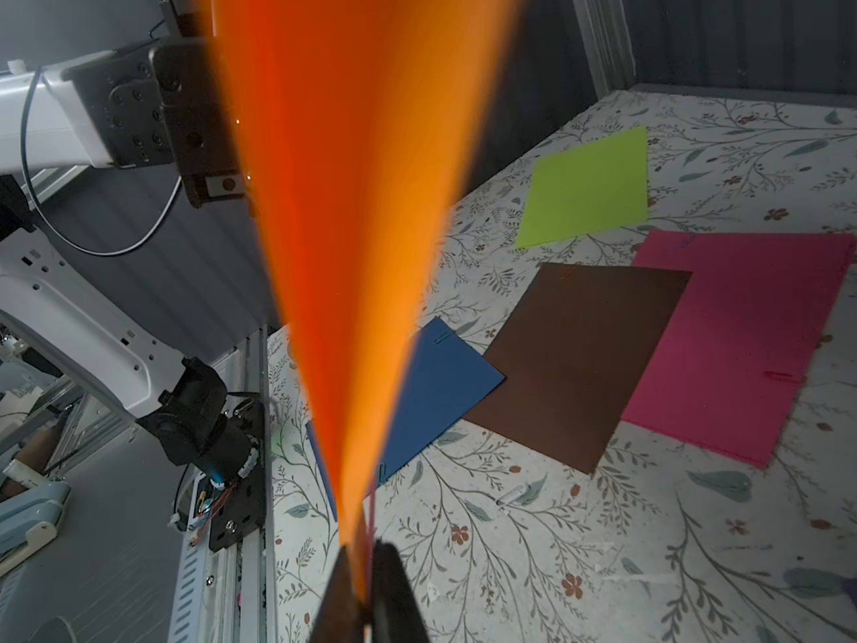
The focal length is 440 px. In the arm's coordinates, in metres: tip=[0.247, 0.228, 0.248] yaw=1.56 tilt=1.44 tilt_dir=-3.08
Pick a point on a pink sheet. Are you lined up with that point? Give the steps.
Pink sheet: at (727, 367)
Where the gripper would land if lowered straight down: (375, 570)
Error right in the picture ≈ 0.170 m
Error up in the picture ≈ 0.200 m
Picture right, in the arm's axes = (cos(yaw), sin(yaw)) = (cos(1.56), sin(1.56)) = (0.011, 1.000)
Picture up, in the arm's axes = (-sin(yaw), cos(yaw)) = (-1.000, 0.011)
Move = error right × picture right + error up × picture up = 0.170 × (0.011, 1.000) + 0.200 × (-1.000, 0.011) = (-0.198, 0.172) m
Target = tip + move = (0.247, 0.228) + (-0.198, 0.172) = (0.049, 0.400) m
Distance to move = √((-0.198)² + 0.172²) = 0.262 m
Lined up (within 0.02 m)? 0.262 ≥ 0.02, so no
